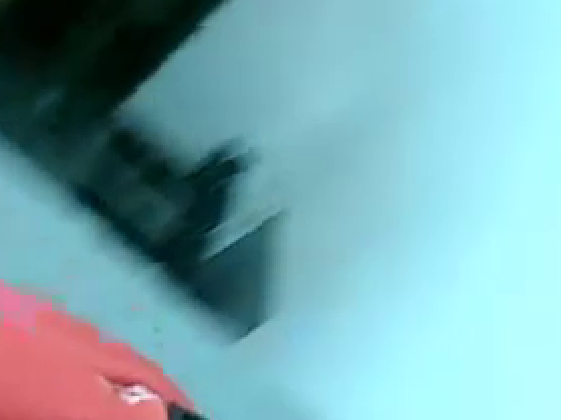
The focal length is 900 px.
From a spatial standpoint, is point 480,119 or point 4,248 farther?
point 480,119

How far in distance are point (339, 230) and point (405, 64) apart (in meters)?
0.250

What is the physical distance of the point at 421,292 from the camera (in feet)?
2.911

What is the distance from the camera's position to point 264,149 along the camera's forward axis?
1.392 m

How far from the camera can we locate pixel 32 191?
61.9cm

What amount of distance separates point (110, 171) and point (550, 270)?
0.827m

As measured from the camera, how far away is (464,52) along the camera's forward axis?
1.091 m

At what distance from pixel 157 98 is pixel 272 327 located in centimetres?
60.7

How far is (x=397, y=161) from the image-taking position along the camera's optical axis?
3.501 feet

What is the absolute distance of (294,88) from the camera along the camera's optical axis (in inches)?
53.32

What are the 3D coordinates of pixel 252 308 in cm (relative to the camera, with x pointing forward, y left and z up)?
(108.6, 3.3, -11.9)

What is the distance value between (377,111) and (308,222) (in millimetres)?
166

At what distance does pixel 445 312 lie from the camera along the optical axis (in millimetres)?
844

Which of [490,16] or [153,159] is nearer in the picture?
[490,16]

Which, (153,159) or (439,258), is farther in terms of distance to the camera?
(153,159)

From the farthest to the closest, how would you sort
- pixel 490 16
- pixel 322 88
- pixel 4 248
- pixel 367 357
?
pixel 322 88
pixel 490 16
pixel 367 357
pixel 4 248

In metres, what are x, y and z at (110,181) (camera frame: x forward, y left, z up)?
(1.410, 0.268, 0.046)

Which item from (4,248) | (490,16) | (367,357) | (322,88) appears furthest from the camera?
(322,88)

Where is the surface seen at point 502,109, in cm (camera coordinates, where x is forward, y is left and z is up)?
(96.3, -22.7, 10.1)

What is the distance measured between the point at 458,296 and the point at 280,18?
65.2 cm

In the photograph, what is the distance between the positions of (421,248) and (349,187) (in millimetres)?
209

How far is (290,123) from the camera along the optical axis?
53.64 inches

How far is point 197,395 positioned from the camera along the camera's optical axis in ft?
1.932
